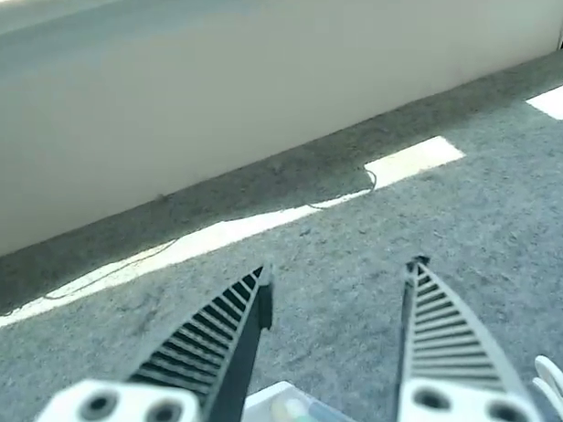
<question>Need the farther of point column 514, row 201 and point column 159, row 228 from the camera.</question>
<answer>Point column 159, row 228 is farther.</answer>
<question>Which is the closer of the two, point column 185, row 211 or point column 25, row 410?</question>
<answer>I'd say point column 25, row 410.</answer>
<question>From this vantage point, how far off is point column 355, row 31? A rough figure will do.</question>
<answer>Maybe 56 centimetres.</answer>
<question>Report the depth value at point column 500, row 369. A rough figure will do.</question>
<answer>It's roughly 8 centimetres from the lens.</answer>
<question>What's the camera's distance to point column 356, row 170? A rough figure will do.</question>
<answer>Close to 54 centimetres.</answer>
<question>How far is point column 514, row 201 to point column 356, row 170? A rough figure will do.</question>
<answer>About 19 centimetres, straight-line.</answer>
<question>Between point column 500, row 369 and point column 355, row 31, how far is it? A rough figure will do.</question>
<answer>The distance is about 55 centimetres.</answer>
